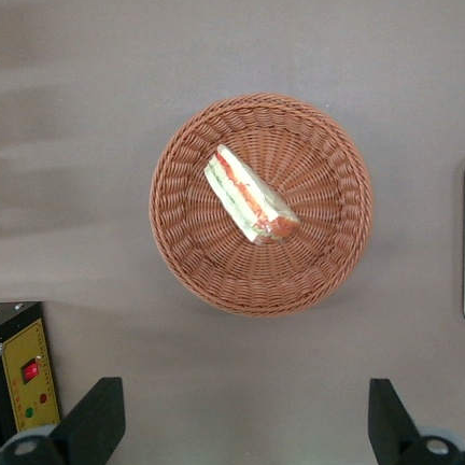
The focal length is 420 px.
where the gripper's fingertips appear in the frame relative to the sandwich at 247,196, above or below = below
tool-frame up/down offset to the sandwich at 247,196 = 6.1cm up
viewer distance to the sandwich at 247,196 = 49.4cm
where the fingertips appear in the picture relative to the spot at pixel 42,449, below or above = above
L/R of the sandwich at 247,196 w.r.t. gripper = left
